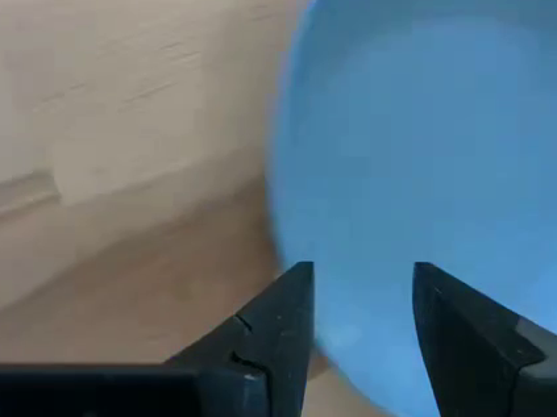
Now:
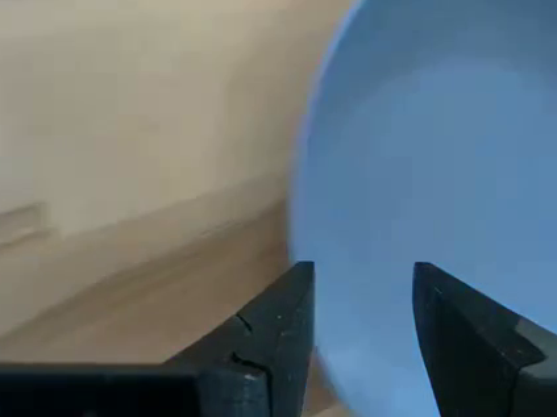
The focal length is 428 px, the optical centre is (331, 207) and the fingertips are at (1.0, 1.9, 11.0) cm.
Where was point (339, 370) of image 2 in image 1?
[334, 343]
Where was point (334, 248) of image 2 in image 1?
[318, 221]
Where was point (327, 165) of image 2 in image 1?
[308, 135]
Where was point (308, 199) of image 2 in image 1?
[290, 170]
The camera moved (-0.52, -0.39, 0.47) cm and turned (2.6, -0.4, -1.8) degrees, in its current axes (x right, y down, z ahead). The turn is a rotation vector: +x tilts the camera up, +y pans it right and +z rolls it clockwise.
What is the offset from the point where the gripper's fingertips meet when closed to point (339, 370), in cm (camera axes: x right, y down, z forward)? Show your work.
Match in image 1: (334, 343)
Lens distortion: small
Without the rotation = (334, 343) rotated by (-2.6, 0.4, 1.8) degrees = (332, 365)
Shift in x = 332 − 339 = -7 px, too small to triangulate
Estimated depth ≈ 14.0 cm
Right of the camera = (x − centre x) × depth ÷ focal length = (339 − 331) × 14.0 ÷ 428 = 0.3 cm
Down from the camera = (y − centre y) × depth ÷ focal length = (370 − 207) × 14.0 ÷ 428 = 5.3 cm
Offset = (right, down, depth) − fingertips = (0.3, 5.3, 14.0) − (1.0, 1.9, 11.0) = (-0.7, 3.4, 3.0) cm
Between the fingers? no
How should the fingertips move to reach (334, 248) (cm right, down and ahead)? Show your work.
Match in image 1: (318, 221)
Lens distortion: small, but the shift is too small to rely on once the turn is undone
Estimated depth ≈ 14.1 cm
Right of the camera = (x − centre x) × depth ÷ focal length = (334 − 331) × 14.1 ÷ 428 = 0.1 cm
Down from the camera = (y − centre y) × depth ÷ focal length = (248 − 207) × 14.1 ÷ 428 = 1.4 cm
Offset = (right, down, depth) − fingertips = (0.1, 1.4, 14.1) − (1.0, 1.9, 11.0) = (-0.9, -0.5, 3.1) cm
Between the fingers? no
